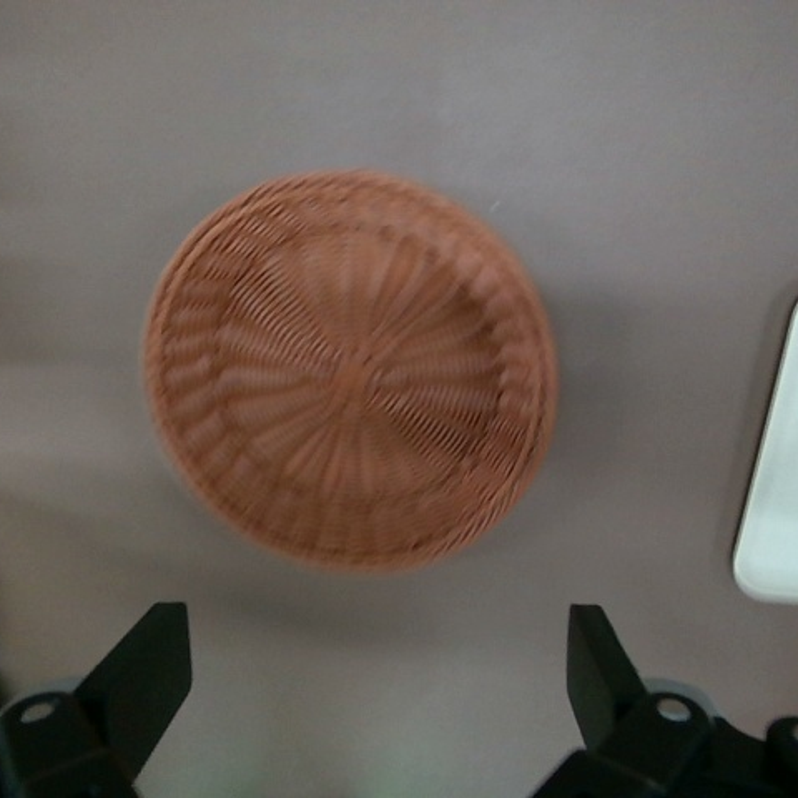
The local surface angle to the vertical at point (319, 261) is 89 degrees.
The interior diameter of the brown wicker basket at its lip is 27.5 cm.
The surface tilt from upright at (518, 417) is 33 degrees.
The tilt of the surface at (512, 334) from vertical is 33 degrees.
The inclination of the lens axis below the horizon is 71 degrees.
